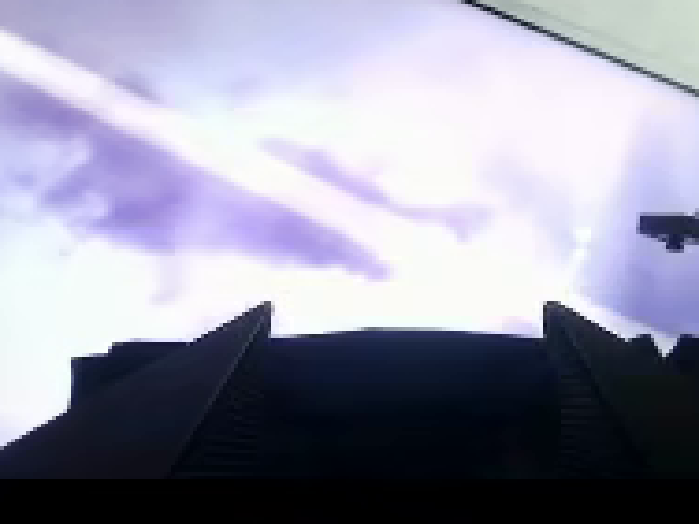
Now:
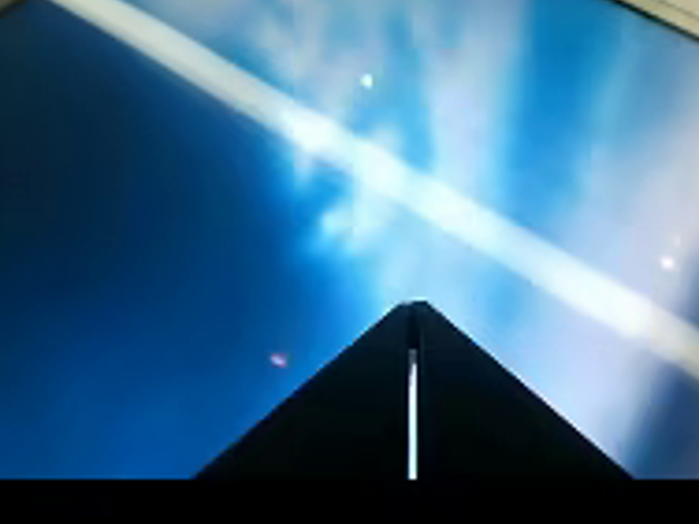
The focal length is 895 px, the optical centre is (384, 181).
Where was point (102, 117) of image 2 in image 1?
out of view
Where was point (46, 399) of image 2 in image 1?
out of view
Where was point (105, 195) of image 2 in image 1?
out of view
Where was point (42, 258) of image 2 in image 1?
out of view
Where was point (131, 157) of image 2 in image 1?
out of view
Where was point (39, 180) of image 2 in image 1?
out of view
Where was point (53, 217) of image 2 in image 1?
out of view
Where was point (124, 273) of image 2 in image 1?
out of view
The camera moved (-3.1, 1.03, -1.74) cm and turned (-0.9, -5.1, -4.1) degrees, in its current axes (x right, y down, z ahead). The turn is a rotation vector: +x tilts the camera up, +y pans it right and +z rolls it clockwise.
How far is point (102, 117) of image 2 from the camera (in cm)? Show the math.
Match in image 1: out of view, so can't triangulate
Estimated depth: about 79.0 cm
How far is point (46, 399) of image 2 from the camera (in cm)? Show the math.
Match in image 1: out of view, so can't triangulate
Estimated depth: about 61.1 cm
